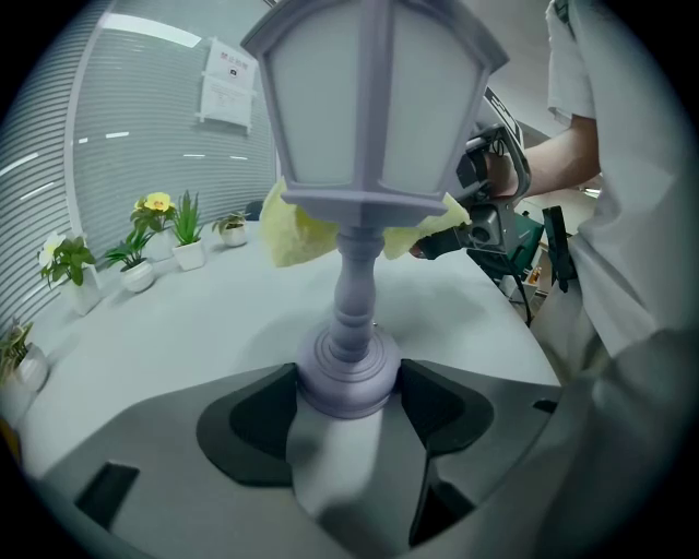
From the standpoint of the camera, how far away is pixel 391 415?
0.270 ft

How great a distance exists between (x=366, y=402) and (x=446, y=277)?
0.246 m

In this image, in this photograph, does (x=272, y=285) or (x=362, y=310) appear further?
(x=272, y=285)

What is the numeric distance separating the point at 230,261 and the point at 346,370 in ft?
0.949

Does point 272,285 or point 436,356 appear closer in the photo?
point 436,356

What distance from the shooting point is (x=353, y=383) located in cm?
8.1

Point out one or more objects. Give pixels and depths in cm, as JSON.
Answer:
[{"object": "lamp", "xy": [365, 131], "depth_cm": 2.9}]

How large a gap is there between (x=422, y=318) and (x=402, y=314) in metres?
0.022

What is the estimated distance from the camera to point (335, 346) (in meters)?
0.092

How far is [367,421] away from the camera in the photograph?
0.079 m

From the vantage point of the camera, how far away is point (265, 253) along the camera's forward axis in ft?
0.984

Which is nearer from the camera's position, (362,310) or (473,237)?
(362,310)

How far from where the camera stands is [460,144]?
0.107 ft

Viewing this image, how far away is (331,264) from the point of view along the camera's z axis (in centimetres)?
26.9

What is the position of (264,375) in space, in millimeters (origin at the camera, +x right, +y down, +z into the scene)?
(-40, 45, 67)

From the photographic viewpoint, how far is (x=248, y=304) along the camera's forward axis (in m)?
0.166

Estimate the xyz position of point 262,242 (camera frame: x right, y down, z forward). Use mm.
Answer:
(-207, -89, 357)

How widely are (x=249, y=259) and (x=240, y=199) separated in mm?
793
